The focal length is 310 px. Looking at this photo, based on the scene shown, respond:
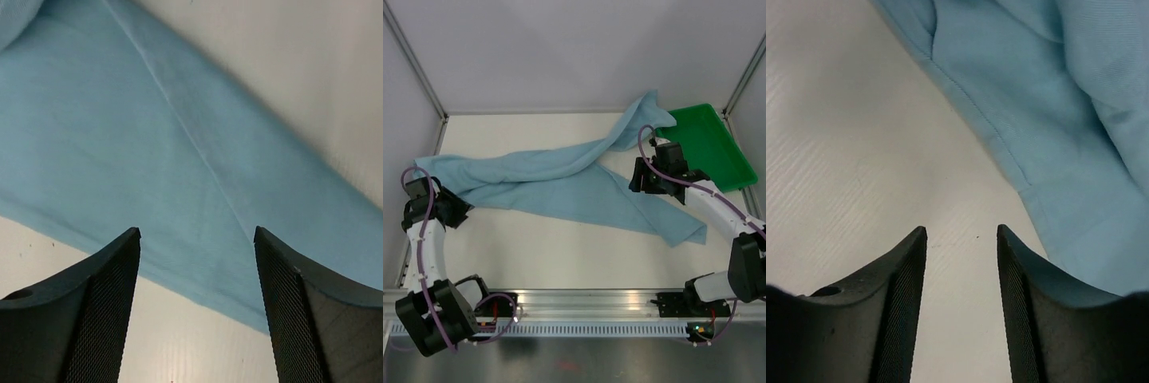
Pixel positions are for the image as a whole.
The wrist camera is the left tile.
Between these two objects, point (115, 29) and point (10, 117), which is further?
point (10, 117)

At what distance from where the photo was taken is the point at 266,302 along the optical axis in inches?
4.96

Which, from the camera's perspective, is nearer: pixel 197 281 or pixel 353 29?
pixel 353 29

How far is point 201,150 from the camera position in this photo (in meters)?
0.247

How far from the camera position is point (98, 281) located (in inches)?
3.54

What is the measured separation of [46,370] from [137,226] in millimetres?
214

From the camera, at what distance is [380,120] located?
0.203 m

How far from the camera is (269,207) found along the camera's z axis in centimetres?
23.4

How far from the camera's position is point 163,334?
290 mm

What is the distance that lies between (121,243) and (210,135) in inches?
5.53

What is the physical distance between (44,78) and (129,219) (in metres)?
0.149

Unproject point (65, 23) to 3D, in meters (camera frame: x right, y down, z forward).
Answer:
(-0.107, -0.143, 0.267)

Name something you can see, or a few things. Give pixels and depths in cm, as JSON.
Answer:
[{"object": "cloth", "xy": [146, 135], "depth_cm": 26.1}]

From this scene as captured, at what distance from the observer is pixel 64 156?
291 mm

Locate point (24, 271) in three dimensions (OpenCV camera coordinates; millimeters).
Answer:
(-179, 86, 336)

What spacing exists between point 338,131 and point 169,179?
13.3cm

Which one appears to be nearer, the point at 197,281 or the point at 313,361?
the point at 313,361

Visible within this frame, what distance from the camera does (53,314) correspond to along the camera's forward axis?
63mm
